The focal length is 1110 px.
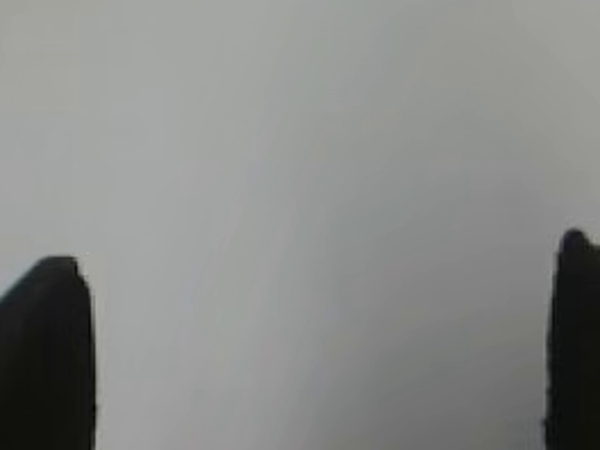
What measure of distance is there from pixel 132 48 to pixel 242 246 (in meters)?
0.093

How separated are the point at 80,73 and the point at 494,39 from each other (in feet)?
0.504

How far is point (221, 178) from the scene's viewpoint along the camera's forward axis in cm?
38.7

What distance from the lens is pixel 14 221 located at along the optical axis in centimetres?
38.3

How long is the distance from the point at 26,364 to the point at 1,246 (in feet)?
0.941

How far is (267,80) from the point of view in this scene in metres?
0.404

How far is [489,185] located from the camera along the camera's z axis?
38.1 centimetres

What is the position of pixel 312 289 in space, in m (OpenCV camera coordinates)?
(0.004, 0.021, 0.366)

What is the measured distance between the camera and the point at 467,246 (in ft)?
1.216

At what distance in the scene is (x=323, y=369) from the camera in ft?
1.163

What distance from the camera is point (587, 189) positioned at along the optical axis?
1.240 feet

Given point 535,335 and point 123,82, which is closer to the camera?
point 535,335

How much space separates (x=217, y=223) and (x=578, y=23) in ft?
0.507

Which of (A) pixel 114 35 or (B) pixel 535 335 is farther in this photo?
(A) pixel 114 35

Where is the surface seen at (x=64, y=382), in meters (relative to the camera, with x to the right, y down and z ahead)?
(-0.023, 0.015, 0.114)

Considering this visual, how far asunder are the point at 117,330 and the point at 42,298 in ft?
0.843

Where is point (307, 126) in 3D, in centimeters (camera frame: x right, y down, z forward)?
(0.3, -3.5, 39.4)

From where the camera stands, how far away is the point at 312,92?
1.317 feet

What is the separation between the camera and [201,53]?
0.411 metres

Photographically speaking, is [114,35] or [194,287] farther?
[114,35]

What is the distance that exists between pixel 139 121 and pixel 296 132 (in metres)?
0.056
